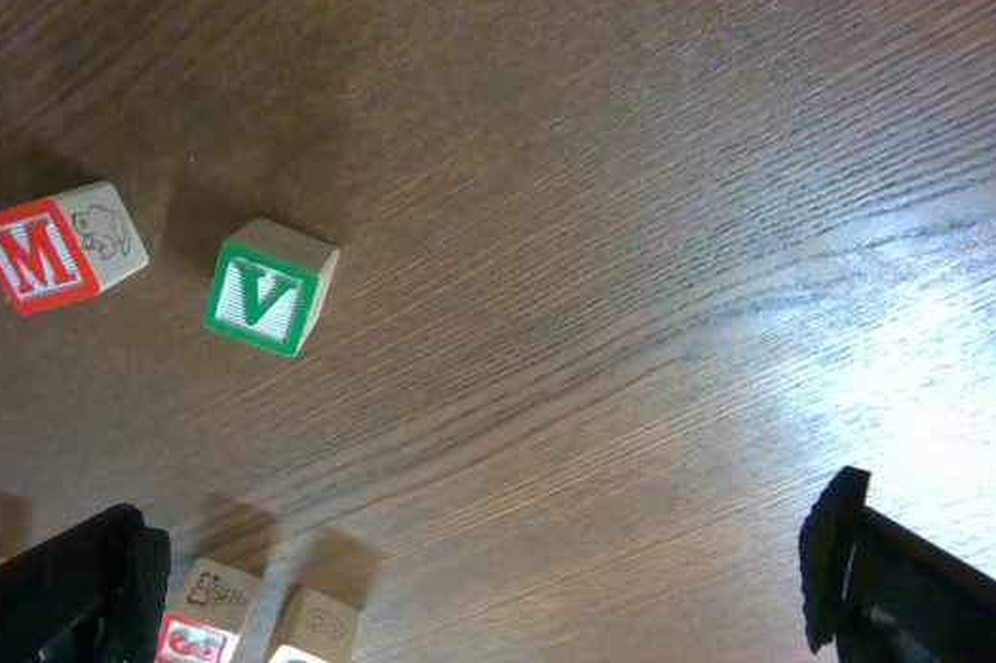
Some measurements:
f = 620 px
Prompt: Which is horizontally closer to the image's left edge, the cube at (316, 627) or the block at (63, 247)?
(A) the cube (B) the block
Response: B

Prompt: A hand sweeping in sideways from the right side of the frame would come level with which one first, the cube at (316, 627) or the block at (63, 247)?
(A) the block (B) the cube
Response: B

